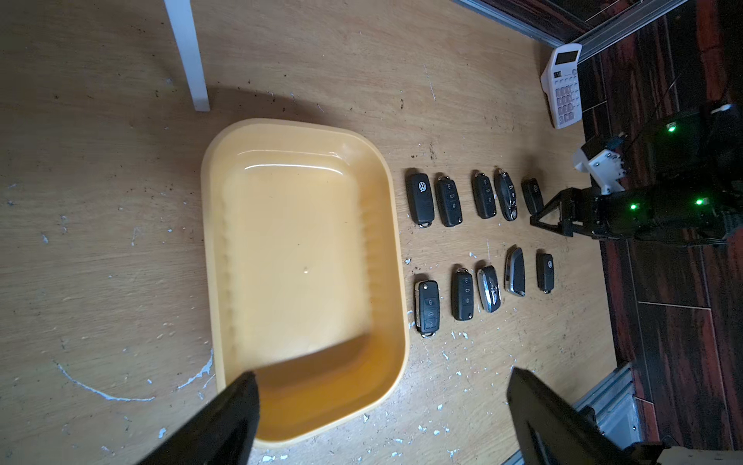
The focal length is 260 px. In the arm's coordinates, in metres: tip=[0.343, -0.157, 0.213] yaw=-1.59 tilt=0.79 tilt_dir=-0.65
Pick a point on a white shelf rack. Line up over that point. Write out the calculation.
White shelf rack: pixel (187, 52)
Spot straight below the gripper: (280, 314)
Error right in the picture: about -0.084 m
Error up in the picture: about 0.177 m
Picture right, in the arm's axes = (cos(yaw), sin(yaw)) = (cos(-1.59), sin(-1.59)) = (-0.019, -1.000)
Picture up, in the arm's axes = (-sin(yaw), cos(yaw)) = (1.000, -0.019)
Move = error right * picture right + error up * picture up = -0.084 * (-0.019, -1.000) + 0.177 * (1.000, -0.019) = (0.179, 0.081) m
New position = tip + move = (0.343, -0.157) + (0.179, 0.081) = (0.522, -0.076) m
Distance to move = sqrt(0.179^2 + 0.081^2) = 0.196 m
Already lined up (within 0.02 m)? 0.196 >= 0.02, so no
